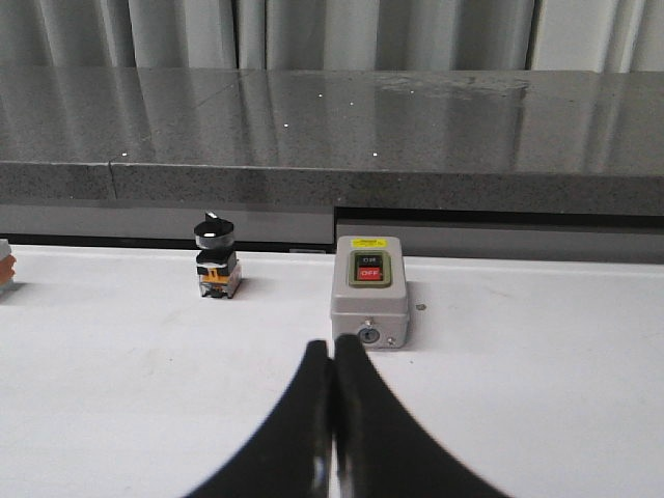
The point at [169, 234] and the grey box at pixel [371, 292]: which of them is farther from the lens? point at [169, 234]
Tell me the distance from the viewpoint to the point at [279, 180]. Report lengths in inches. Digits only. 19.6
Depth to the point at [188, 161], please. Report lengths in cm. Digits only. 51.5
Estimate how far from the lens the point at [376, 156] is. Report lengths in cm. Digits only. 53.2
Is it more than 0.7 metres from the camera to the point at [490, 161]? No.
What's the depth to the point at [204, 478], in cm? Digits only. 29.8
